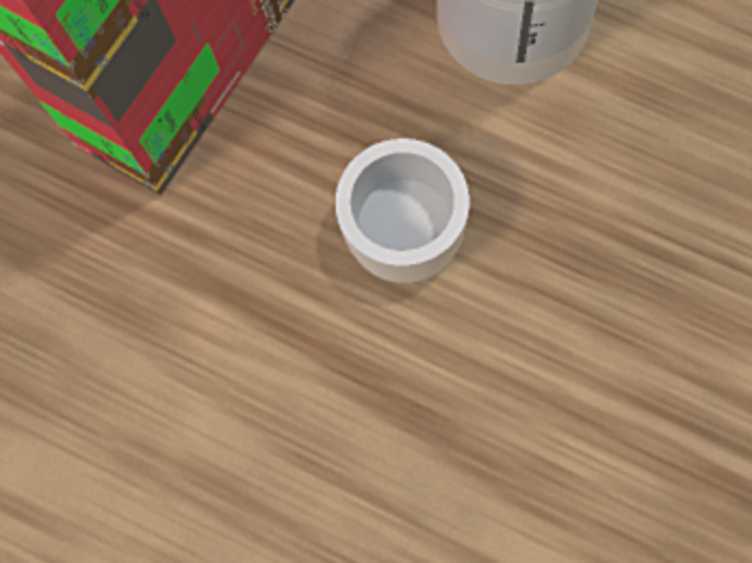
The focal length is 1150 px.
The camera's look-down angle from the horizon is 75 degrees.
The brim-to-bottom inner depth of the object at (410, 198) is 20 mm.
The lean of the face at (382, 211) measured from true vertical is 90 degrees.
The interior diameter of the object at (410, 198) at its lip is 28 mm.
